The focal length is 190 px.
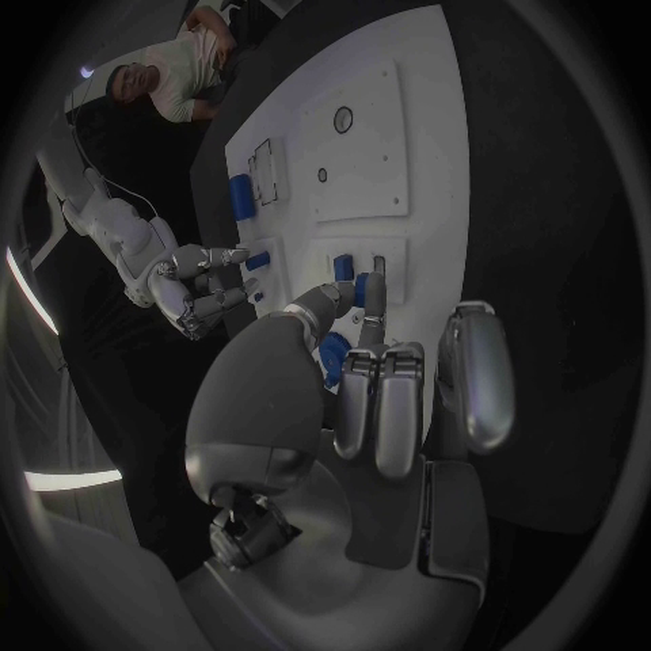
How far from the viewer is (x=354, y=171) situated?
0.468ft

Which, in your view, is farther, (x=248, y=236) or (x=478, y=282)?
(x=248, y=236)

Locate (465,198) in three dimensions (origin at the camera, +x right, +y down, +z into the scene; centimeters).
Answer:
(10.2, -7.6, 10.2)

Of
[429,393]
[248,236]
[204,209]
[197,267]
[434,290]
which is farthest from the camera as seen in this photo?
[204,209]

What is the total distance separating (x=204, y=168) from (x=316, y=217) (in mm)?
455

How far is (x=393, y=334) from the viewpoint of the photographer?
0.625 ft

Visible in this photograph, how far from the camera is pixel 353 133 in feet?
0.42

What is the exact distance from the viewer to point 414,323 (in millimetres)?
171

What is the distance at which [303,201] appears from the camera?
7.92 inches

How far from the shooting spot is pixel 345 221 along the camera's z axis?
17.7cm

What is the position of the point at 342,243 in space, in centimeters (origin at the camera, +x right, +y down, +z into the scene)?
(1.4, -6.8, 18.1)

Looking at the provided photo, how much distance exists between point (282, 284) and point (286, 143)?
6.22 inches

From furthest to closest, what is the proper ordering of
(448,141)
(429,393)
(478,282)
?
(429,393)
(478,282)
(448,141)

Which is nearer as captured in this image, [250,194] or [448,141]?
[448,141]

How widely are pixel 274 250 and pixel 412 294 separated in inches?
7.55

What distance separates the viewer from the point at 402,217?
0.463 feet

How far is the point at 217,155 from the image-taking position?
0.30 meters

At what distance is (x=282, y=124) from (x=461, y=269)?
240 mm

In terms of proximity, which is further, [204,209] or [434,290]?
[204,209]

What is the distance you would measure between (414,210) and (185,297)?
0.28 metres

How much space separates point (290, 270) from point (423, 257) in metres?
0.18

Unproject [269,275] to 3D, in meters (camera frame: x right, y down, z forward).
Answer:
(-0.096, -0.066, 0.284)

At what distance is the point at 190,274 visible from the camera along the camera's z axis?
8.65 inches
